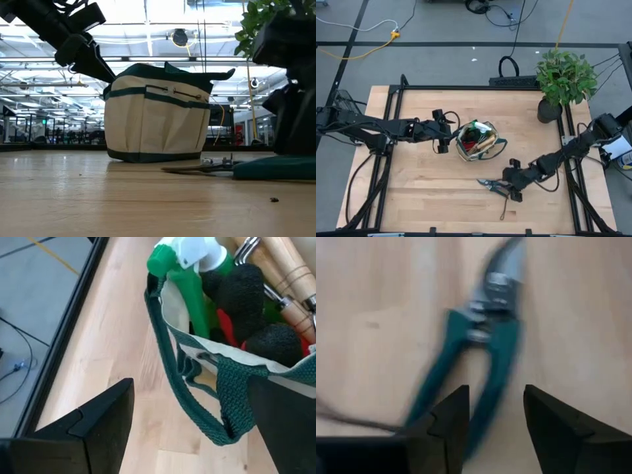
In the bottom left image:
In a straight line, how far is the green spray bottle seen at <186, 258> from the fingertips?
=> Around 0.088 meters, I'd say.
